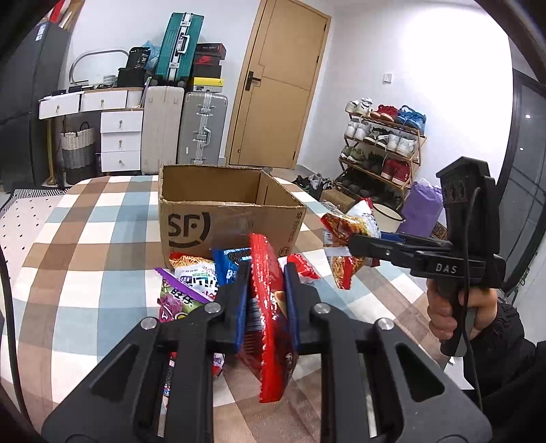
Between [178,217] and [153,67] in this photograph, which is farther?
[153,67]

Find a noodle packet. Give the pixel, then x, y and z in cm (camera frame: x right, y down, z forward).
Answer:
(196,274), at (-7.8, 6.7, 21.7)

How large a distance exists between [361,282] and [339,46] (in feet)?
8.892

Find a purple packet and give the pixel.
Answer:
(179, 300)

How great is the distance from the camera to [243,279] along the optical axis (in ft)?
0.328

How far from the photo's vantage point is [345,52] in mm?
1780

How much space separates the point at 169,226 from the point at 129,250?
0.379 ft

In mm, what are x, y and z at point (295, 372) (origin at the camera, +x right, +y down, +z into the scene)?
(29, 169, 176)

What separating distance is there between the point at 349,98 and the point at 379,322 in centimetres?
237.9

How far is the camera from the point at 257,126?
2.239 m

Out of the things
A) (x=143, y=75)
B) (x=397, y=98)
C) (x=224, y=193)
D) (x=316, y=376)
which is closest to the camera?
(x=316, y=376)

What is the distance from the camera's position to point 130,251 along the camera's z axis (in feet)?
0.909

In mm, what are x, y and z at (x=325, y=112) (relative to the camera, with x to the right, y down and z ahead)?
(690, -1203, 2240)

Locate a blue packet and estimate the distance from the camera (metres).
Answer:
[229, 269], 0.235 metres

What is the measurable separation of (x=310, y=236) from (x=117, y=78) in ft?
6.071

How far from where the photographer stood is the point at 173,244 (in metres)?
0.250

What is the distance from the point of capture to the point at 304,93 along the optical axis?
225.4 cm

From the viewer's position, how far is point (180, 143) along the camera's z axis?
149.7 centimetres

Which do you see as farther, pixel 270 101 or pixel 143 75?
pixel 270 101

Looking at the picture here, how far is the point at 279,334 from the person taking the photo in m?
0.083
